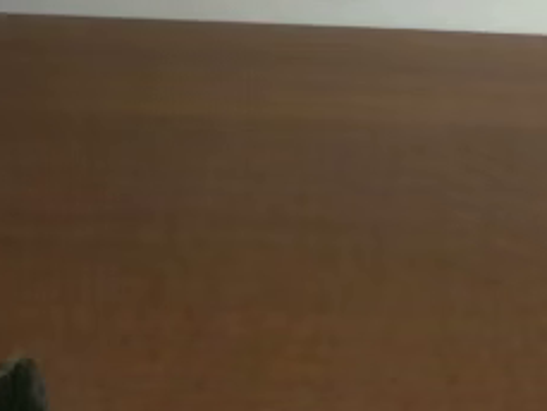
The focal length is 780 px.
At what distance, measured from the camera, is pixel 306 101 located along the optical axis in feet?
1.703

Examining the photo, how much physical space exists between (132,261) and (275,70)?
0.215 metres

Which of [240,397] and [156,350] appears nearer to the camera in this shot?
[240,397]

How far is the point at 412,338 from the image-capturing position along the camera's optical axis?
1.110 feet

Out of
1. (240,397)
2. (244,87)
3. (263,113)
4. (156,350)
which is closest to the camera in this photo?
(240,397)

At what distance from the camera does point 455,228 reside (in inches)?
15.67

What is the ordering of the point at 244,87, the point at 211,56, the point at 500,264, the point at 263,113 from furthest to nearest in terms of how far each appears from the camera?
1. the point at 211,56
2. the point at 244,87
3. the point at 263,113
4. the point at 500,264

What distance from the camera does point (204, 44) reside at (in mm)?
597

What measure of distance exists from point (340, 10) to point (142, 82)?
170mm

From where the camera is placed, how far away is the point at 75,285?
38.3 cm

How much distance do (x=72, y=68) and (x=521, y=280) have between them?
14.05 inches

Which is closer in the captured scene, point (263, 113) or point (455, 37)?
point (263, 113)

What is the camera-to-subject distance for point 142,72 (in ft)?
1.842

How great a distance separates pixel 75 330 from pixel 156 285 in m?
0.039

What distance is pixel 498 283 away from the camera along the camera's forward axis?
1.187 feet

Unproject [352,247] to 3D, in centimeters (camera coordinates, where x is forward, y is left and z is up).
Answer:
(39.1, -4.0, -2.1)

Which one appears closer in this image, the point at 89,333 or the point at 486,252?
the point at 89,333

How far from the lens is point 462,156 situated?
1.489 feet

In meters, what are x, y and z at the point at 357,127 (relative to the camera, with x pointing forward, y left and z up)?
(0.486, -0.053, 0.049)

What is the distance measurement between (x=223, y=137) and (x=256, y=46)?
0.136m

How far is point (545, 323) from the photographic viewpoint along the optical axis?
34.0 centimetres

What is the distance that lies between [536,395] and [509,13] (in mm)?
375

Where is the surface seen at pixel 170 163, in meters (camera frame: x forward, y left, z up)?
(0.462, 0.057, 0.025)
